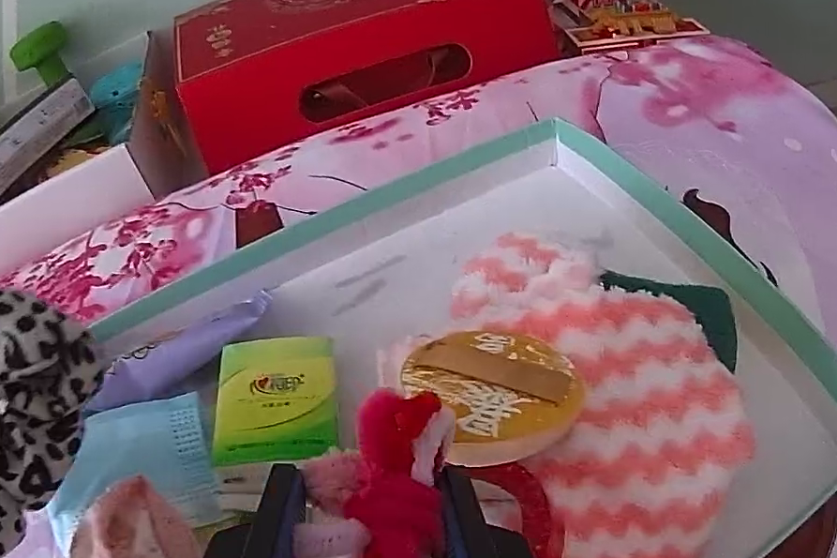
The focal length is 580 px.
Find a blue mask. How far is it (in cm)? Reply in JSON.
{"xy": [156, 446], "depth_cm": 20.9}
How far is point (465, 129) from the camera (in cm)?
35.6
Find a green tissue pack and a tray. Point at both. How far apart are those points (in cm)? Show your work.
Green tissue pack: at (273, 395), depth ≈ 22.0 cm
Tray: at (669, 207), depth ≈ 23.9 cm
Gap in the image plane ≈ 19.7 cm
Depth gap = 23.9 - 22.0 = 1.9 cm
Distance = √(gap in the image plane² + depth gap²) = √(19.7² + 1.9²) = 19.8 cm
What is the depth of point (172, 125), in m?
0.54
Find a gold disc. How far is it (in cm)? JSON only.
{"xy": [493, 390], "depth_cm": 15.3}
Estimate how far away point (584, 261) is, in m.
0.19
